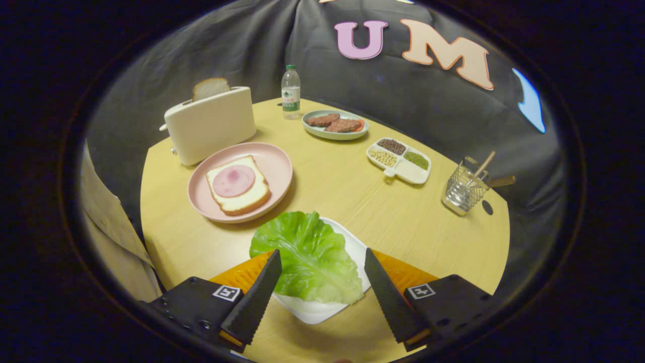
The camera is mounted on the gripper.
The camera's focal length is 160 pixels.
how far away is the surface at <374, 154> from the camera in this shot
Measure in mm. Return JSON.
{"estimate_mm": 377}
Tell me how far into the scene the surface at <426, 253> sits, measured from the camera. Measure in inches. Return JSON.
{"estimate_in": 9.0}
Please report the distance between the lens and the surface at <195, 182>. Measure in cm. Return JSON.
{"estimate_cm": 24.8}
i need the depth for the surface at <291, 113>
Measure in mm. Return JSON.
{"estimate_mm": 494}
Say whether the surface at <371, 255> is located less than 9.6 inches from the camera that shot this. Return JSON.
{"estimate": true}
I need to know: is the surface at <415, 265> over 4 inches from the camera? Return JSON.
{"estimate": true}
